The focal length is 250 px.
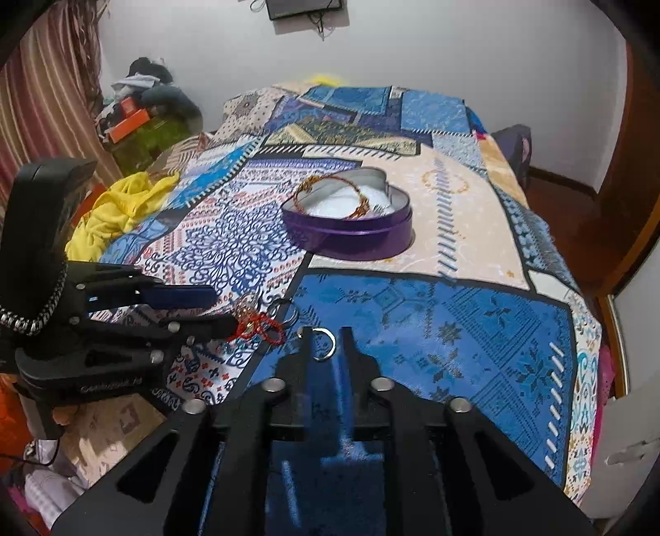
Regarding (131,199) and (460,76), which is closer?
(131,199)

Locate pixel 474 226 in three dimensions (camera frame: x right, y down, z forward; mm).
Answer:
(128, -38, 183)

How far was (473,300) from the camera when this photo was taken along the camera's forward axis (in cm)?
13.5

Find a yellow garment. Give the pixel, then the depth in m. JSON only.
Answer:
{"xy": [119, 210], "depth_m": 0.525}

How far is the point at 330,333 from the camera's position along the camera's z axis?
0.485 ft

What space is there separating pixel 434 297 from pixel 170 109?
1899 mm

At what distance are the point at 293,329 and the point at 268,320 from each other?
0.73 inches

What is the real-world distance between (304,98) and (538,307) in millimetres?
767

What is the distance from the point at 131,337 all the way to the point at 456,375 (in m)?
0.16

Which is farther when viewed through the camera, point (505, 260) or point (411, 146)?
point (411, 146)

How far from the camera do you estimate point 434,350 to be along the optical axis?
12.2 centimetres

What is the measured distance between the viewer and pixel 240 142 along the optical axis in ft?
1.76

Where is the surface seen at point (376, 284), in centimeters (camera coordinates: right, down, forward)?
(3.6, 0.7, 16.3)

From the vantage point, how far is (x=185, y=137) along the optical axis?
4.855 ft

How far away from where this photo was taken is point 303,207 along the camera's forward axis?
207 millimetres

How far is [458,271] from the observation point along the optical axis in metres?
0.15

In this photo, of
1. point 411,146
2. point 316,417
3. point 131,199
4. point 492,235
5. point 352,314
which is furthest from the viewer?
point 131,199

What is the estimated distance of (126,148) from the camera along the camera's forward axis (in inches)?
45.90
